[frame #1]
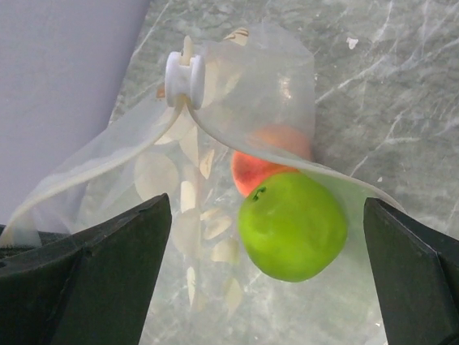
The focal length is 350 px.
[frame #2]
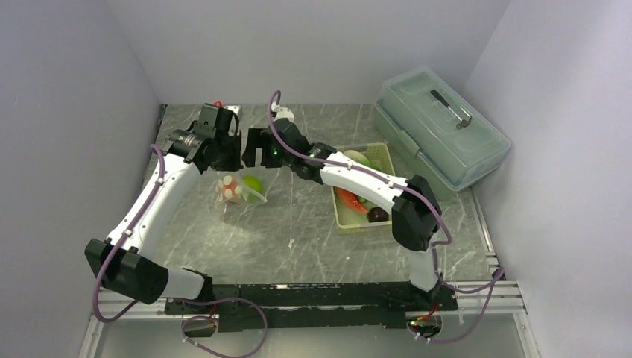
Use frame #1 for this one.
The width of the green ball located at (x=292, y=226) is 0.076 m.
